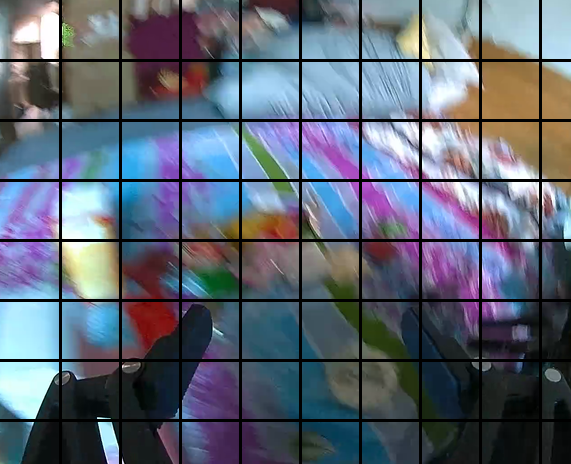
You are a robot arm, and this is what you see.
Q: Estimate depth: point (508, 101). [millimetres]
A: 727 mm
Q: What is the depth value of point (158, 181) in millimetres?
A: 564 mm
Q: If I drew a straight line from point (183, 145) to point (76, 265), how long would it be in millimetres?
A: 528 mm
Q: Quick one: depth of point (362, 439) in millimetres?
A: 219 mm
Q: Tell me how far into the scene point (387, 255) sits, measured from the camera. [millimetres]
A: 453 mm
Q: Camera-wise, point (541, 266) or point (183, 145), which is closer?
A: point (541, 266)
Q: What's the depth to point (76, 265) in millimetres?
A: 267 mm
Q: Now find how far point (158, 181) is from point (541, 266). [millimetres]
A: 894 mm
